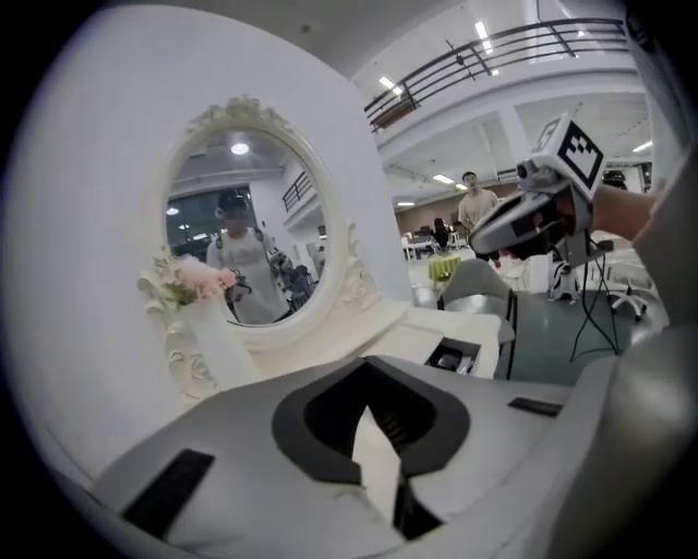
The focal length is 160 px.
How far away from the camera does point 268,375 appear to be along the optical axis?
35.0 cm

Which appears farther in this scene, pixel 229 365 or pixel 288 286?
pixel 288 286

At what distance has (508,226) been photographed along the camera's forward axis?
0.133m

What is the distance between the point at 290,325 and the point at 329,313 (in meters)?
0.128

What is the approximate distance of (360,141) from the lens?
65.4cm

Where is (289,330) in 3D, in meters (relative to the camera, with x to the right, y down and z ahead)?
(-0.187, 0.149, 0.411)

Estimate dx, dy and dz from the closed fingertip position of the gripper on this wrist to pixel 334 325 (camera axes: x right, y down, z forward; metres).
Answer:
(-0.087, 0.110, 0.398)

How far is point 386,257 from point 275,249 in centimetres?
46.6

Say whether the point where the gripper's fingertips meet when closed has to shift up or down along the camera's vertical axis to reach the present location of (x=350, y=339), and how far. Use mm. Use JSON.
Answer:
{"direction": "down", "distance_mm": 132}

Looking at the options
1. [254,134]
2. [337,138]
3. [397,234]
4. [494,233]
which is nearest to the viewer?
[494,233]

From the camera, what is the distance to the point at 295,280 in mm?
486

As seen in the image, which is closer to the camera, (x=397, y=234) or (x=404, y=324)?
(x=404, y=324)

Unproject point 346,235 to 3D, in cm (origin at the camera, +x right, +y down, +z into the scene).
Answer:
(-4.3, -13.2, 54.0)

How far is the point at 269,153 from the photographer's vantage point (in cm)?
40.0

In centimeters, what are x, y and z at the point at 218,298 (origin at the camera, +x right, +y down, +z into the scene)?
(-26.6, 4.5, 25.5)

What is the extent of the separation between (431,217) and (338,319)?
17.700 ft

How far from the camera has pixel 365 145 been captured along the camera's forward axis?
68.3 centimetres

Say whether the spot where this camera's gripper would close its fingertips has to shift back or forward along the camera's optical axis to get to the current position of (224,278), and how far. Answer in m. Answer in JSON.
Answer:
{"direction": "forward", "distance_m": 0.174}

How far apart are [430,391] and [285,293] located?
476 mm

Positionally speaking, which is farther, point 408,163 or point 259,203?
point 408,163

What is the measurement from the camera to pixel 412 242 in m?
5.313

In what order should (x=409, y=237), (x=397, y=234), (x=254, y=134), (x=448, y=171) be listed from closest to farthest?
(x=254, y=134)
(x=397, y=234)
(x=448, y=171)
(x=409, y=237)

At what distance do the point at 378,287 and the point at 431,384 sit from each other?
61.1 centimetres

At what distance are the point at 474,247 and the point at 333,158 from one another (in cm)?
58.3

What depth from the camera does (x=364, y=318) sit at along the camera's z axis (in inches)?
21.87

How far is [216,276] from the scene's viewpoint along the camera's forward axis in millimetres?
260

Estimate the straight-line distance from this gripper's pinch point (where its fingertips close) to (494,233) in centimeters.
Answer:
17.3
